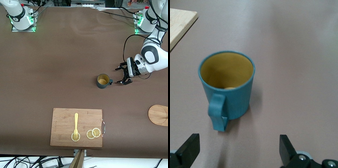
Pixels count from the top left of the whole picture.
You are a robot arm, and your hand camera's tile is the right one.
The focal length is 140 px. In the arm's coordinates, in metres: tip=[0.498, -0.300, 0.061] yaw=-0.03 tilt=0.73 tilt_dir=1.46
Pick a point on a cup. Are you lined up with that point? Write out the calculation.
Cup: at (227, 86)
Where the gripper would land, going straight down: (239, 148)
Gap right in the image ≈ -0.028 m
Gap up in the image ≈ 0.116 m
Image right, in the arm's axes = (cos(yaw), sin(yaw)) = (cos(-0.03), sin(-0.03)) = (1.000, -0.030)
Image up, in the arm's axes = (-sin(yaw), cos(yaw)) = (0.030, 1.000)
Move = gap right × image right + gap up × image up = -0.028 × (1.000, -0.030) + 0.116 × (0.030, 1.000) = (-0.025, 0.117) m
Goal = tip + move = (0.498, -0.300) + (-0.025, 0.117) = (0.473, -0.183) m
Distance to move = √((-0.025)² + 0.117²) = 0.120 m
Lined up (within 0.02 m)? 0.120 ≥ 0.02, so no
